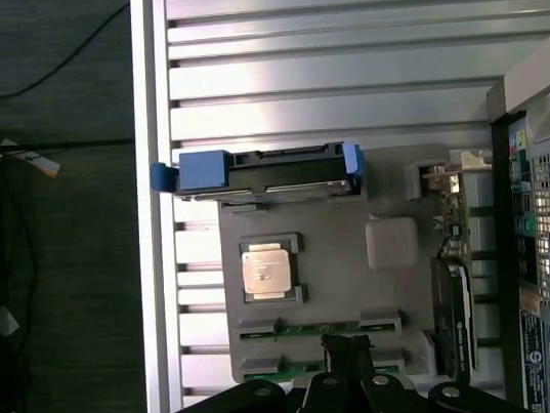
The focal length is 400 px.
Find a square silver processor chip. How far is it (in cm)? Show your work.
Location: (264, 263)
Opposite edges: (266, 244), (266, 298)
Size in the image = 298 - 244 = 54 px
Physical size ≈ 4.9 cm
Distance from the camera = focal length × physical size / size in the image = 400 × 4.9 / 54 = 36.3 cm
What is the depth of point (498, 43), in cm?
37.0
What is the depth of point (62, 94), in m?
1.325
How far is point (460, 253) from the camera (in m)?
0.296
